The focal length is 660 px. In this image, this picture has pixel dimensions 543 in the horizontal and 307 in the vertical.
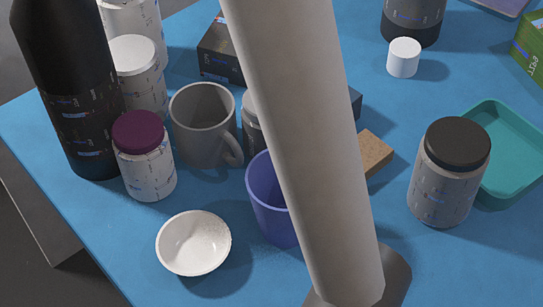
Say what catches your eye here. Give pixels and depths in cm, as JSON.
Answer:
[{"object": "cylinder", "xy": [403, 57], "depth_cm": 89.3}, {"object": "mug", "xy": [205, 114], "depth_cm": 86.4}, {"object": "bowl", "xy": [193, 243], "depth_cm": 76.1}, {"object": "can", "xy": [140, 73], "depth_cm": 79.0}]

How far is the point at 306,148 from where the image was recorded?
397mm

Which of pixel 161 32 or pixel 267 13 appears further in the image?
pixel 161 32

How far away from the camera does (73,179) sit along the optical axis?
2.708 ft

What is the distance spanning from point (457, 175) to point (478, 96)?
25.1 cm

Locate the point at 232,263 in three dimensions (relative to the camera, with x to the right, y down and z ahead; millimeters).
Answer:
(-44, 125, 748)

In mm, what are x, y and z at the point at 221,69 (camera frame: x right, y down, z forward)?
(-68, -115, 906)

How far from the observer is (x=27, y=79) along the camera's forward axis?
1.094 meters

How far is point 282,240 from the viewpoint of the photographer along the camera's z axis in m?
0.740

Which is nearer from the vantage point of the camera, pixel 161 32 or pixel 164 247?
pixel 164 247

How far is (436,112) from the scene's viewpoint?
884 mm

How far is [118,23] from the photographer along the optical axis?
840 millimetres

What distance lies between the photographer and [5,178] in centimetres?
119.6

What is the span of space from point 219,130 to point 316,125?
40.7 cm

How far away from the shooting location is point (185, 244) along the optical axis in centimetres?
76.0

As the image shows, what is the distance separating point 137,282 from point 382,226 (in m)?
0.288

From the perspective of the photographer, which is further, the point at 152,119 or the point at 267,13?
the point at 152,119

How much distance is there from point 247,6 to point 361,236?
0.691 feet
